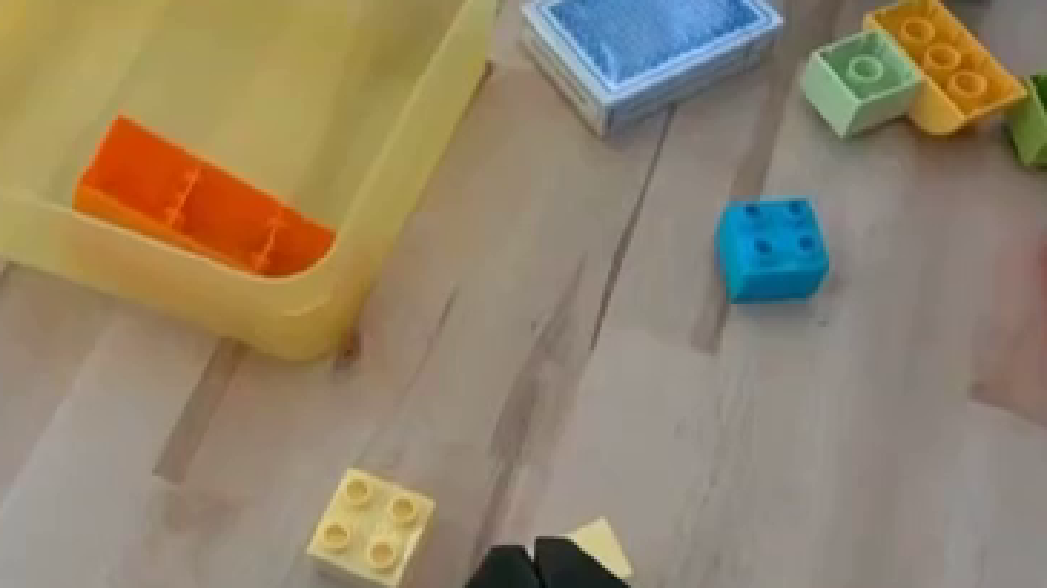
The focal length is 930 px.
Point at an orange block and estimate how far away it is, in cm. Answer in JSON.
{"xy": [162, 193], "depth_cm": 31.2}
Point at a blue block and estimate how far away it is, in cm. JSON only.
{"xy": [773, 250], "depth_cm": 33.2}
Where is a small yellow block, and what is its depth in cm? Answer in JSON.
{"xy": [371, 526], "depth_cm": 29.6}
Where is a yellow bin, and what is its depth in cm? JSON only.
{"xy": [256, 18], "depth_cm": 41.8}
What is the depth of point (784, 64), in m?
0.401
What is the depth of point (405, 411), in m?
0.334
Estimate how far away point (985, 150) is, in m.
0.378
